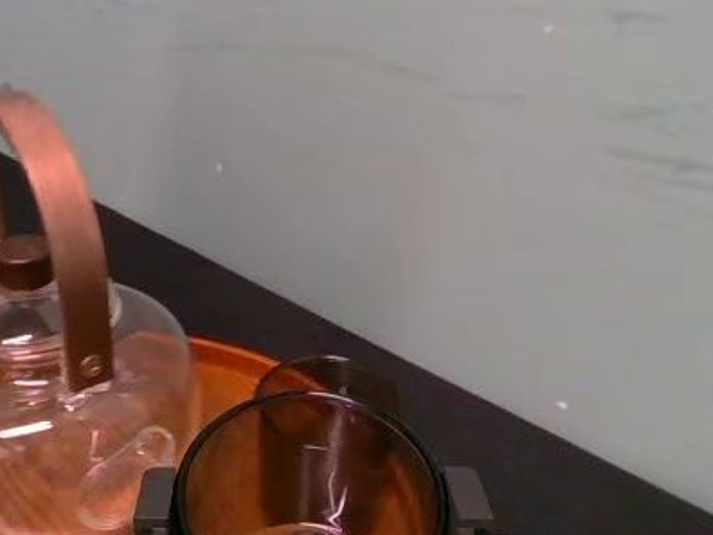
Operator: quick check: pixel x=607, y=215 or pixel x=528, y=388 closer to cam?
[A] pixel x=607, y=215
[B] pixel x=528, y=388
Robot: [A] pixel x=607, y=215
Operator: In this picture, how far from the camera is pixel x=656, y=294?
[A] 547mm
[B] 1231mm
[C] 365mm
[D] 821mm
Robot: [C] 365mm
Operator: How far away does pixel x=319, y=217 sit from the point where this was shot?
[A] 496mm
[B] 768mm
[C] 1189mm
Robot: [A] 496mm
